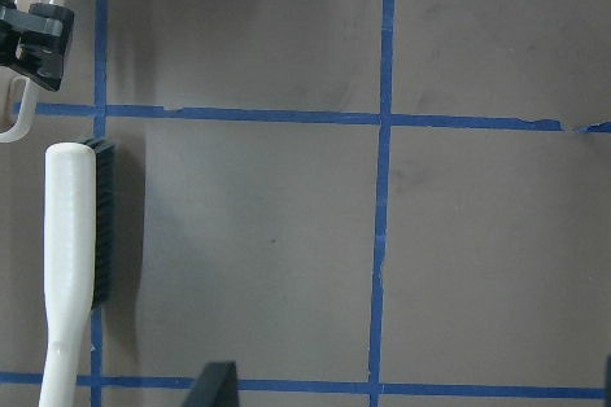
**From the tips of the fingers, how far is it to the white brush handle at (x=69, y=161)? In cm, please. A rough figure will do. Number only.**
39

